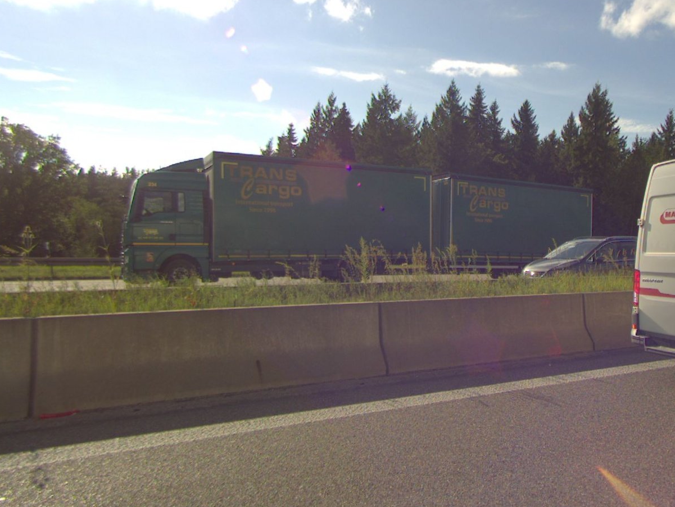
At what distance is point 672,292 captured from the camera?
16.8ft

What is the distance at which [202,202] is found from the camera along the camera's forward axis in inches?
681

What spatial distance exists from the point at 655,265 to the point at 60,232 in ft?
237

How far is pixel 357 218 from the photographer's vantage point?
63.0ft

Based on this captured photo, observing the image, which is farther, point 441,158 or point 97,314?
point 441,158

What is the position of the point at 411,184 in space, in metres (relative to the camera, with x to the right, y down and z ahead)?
(2.73, -2.43, 20.07)

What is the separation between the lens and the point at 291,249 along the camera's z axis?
18.4 meters

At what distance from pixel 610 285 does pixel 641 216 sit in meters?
0.82

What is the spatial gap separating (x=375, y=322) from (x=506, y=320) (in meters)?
2.07

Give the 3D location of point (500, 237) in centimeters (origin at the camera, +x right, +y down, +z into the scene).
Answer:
(658, -61, 2166)

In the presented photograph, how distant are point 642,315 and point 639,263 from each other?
0.53 meters

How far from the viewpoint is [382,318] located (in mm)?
6835

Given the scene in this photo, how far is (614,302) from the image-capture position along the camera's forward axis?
19.0 ft

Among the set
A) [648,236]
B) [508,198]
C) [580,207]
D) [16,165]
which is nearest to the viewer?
[648,236]

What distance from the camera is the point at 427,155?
7379 centimetres

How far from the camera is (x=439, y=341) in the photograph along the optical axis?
23.1ft

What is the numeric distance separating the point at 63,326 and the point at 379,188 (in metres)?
14.8

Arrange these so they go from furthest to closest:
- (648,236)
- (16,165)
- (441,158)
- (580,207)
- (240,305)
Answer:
(441,158)
(16,165)
(580,207)
(240,305)
(648,236)

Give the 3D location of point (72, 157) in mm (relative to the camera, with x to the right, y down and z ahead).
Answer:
(-26870, -9509, 61561)

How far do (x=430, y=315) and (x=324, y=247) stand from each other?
11.9 m

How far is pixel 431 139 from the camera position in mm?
73345

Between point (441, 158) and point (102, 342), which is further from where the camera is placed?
point (441, 158)
